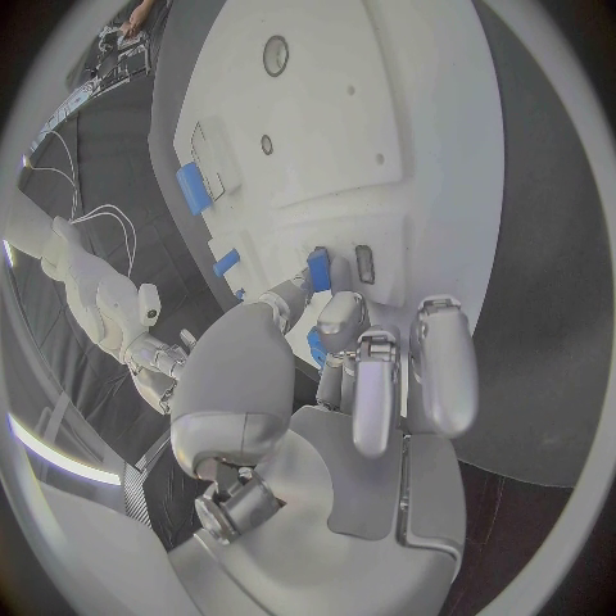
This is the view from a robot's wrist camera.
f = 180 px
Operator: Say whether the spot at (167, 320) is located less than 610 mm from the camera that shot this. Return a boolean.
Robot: False
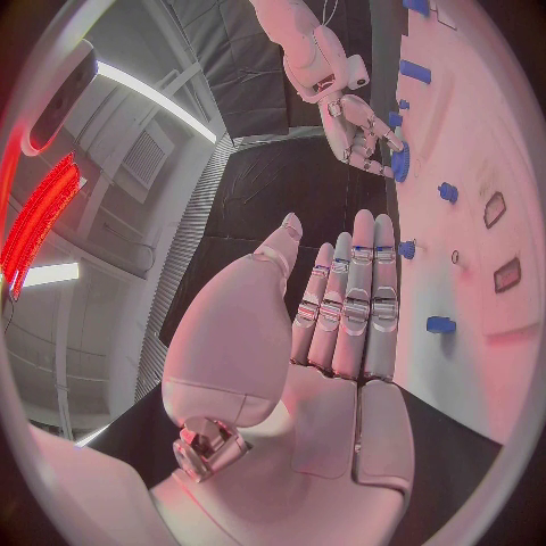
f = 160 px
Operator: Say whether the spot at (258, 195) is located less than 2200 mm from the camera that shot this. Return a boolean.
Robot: True
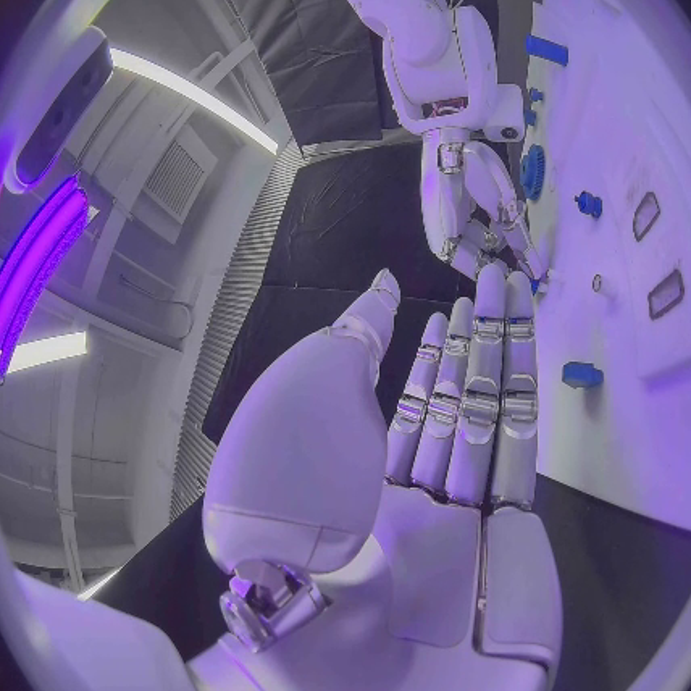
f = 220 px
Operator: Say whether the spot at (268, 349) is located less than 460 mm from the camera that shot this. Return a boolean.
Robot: False
